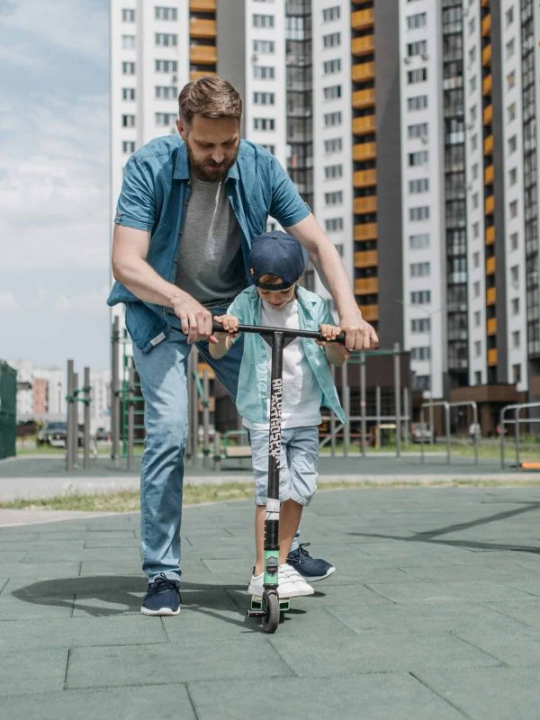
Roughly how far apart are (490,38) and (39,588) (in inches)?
2984

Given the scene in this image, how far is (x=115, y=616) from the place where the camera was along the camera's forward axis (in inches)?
154

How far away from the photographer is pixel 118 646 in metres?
3.30

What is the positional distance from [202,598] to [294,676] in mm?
1504

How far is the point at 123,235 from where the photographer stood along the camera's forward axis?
4172 millimetres

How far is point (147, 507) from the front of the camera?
13.6 feet

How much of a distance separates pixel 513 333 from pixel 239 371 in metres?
69.1

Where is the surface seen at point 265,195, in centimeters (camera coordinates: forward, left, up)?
(440, 2, 69)

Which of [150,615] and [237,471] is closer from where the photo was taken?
[150,615]

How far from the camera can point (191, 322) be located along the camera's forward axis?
371 centimetres

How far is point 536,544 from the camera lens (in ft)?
20.3

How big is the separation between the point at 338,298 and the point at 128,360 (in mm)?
16586

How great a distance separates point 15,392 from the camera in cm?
2281

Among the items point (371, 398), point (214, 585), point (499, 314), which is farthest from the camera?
point (499, 314)

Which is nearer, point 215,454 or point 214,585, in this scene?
point 214,585

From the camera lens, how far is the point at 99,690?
271cm

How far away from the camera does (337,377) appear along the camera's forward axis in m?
38.4

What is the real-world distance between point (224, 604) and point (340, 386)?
3287 cm

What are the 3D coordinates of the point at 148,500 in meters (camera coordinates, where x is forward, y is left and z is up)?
(4.15, 0.48, -0.56)

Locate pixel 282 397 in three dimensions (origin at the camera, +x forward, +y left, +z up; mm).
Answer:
(3920, -45, -139)

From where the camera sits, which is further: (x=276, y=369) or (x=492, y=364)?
(x=492, y=364)

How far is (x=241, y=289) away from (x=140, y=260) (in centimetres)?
58

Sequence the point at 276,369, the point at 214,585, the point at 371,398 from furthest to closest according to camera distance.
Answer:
1. the point at 371,398
2. the point at 214,585
3. the point at 276,369
